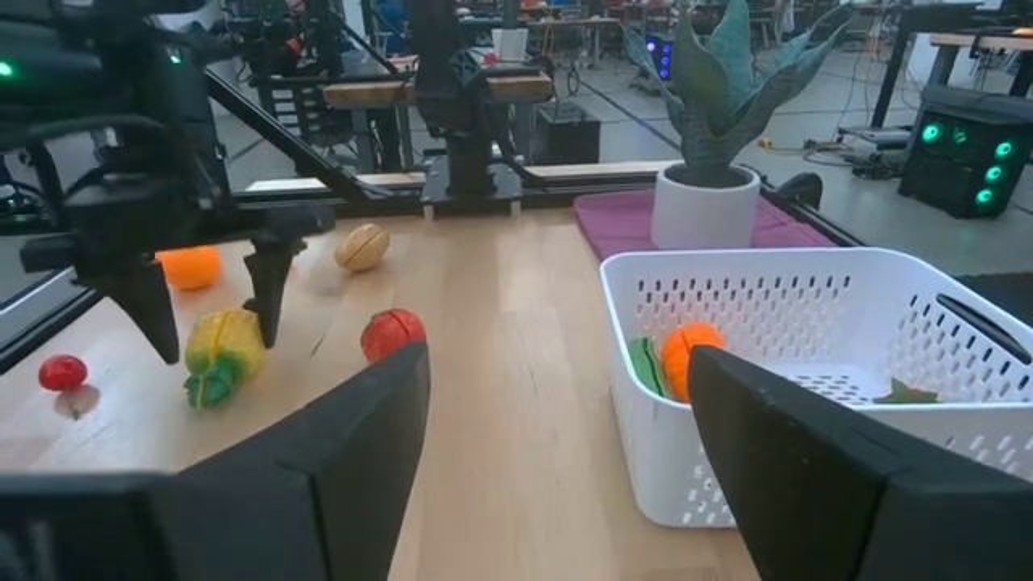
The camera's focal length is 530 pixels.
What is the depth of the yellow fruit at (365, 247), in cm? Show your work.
Physical size ~ 5.2 cm
Edge pixels: (346, 267), (383, 229)
Size in pixels = sqrt((383 - 346)**2 + (267 - 229)**2) = 53 px
Distance from the camera = focal length * physical size / size in pixels = 530 * 5.2 / 53 = 52.0 cm
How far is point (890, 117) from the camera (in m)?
3.655
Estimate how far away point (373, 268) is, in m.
0.533
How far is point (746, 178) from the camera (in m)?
0.514
